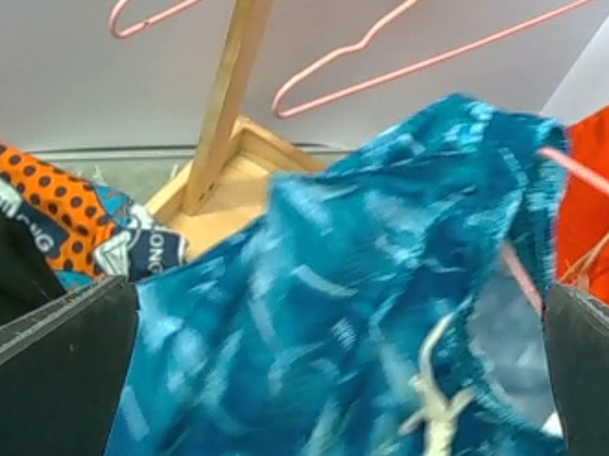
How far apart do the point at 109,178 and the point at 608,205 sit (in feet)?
1.830

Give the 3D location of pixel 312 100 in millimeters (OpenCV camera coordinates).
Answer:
(12, -165, 933)

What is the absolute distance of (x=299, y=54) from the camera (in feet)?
2.819

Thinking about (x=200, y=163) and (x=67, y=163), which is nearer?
(x=200, y=163)

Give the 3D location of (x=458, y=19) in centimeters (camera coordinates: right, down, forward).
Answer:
(19.1, -25.8, 87.5)

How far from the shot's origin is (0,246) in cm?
62.6

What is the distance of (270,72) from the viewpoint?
87.2 cm

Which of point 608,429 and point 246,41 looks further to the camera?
point 246,41

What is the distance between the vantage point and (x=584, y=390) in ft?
0.395

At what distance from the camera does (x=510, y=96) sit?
1008 mm

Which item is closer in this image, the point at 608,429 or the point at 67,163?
the point at 608,429

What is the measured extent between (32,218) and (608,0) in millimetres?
737

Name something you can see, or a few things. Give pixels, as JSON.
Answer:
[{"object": "pale drawstring", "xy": [429, 416]}]

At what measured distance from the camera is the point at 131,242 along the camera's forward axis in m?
0.706

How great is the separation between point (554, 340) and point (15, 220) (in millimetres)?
645

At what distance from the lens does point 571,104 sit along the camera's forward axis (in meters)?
0.993

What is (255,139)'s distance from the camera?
0.909 metres

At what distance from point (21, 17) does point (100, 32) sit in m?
0.077
